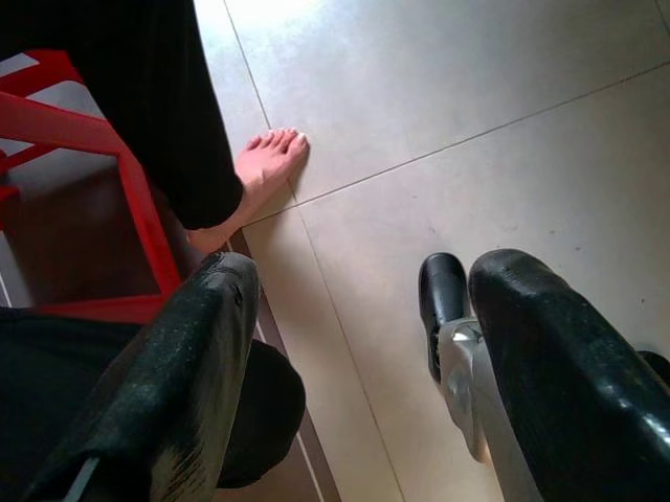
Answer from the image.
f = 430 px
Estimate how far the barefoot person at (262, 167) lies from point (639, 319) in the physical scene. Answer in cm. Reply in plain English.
Close to 60.8 centimeters.
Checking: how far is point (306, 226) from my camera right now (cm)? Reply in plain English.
Looks like 67.9 centimeters.
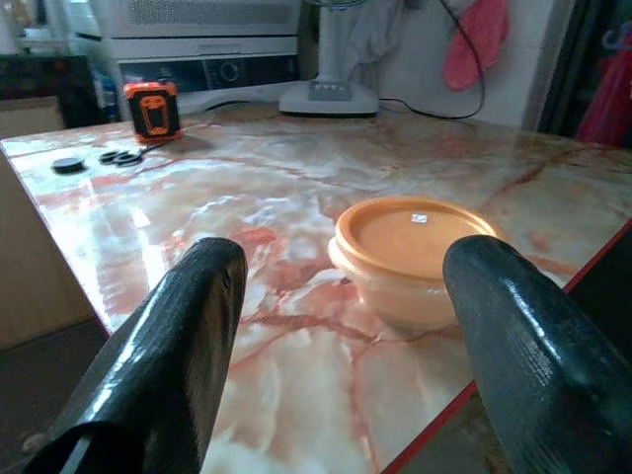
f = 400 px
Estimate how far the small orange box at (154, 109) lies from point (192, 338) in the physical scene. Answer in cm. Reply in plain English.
Close to 69.4 centimeters.
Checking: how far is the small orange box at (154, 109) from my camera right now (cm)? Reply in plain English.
Looks like 66.8 centimeters.
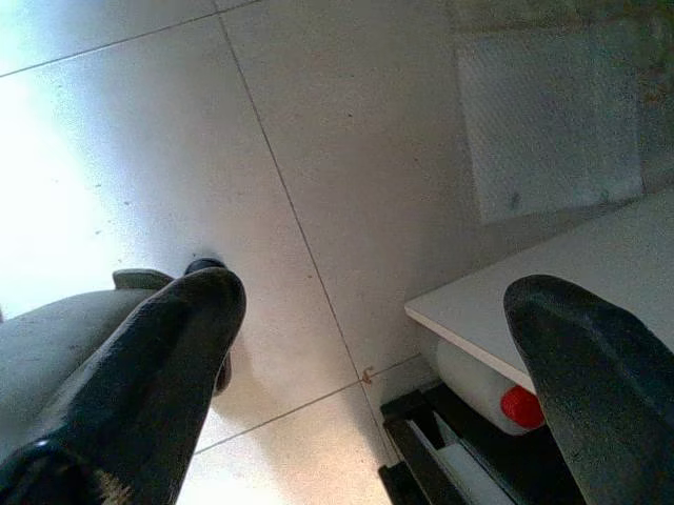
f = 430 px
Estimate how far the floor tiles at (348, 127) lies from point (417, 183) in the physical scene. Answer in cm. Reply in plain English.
Close to 13.1 centimeters.
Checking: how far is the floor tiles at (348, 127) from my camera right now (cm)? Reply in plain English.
Looks like 60.9 centimeters.
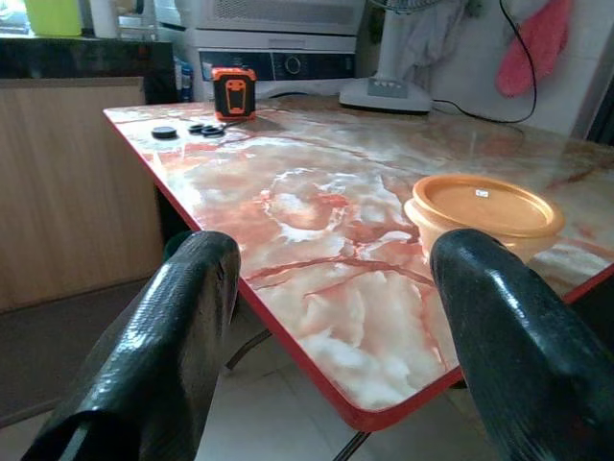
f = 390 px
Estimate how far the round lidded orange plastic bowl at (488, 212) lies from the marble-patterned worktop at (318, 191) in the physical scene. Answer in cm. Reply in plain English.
Close to 20.1 centimeters.
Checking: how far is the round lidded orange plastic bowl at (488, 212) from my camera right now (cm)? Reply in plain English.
Looks like 34.6 centimeters.
